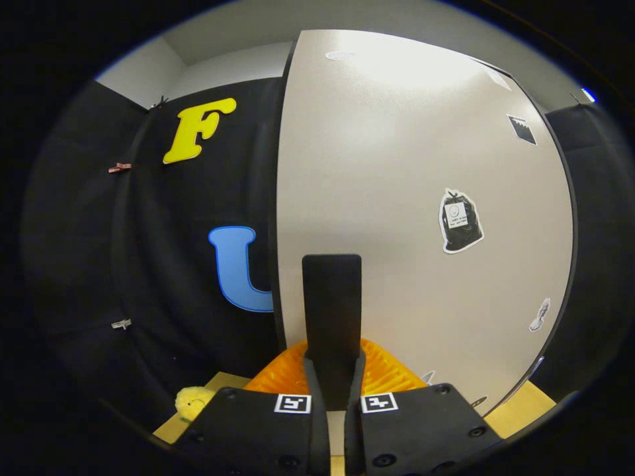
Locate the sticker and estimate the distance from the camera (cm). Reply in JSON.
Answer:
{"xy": [460, 221], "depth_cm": 16.9}

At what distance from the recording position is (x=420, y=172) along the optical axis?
0.174 metres

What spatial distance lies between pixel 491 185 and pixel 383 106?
145 mm

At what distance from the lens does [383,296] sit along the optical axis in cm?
17.6

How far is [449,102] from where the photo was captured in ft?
0.539

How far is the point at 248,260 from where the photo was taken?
2.235 feet

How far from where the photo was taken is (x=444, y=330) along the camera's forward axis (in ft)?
0.552

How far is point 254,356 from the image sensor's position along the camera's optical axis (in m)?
0.684

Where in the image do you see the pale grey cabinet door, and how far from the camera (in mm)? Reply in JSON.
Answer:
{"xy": [398, 199], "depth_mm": 177}

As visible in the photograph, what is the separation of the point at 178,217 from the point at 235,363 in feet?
2.221

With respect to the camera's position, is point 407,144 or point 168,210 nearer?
point 407,144

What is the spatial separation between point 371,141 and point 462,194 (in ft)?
0.340

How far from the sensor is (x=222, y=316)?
687mm

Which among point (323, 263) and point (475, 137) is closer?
point (323, 263)

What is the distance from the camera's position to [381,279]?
0.580ft

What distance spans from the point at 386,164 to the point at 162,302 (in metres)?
0.936

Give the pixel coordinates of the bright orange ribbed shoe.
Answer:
[384, 375]

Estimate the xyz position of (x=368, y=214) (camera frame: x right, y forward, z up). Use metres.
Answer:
(0.042, 0.179, 0.023)

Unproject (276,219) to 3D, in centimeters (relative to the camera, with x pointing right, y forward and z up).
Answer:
(-3.6, 18.5, 1.8)

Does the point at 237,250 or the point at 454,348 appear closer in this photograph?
the point at 454,348
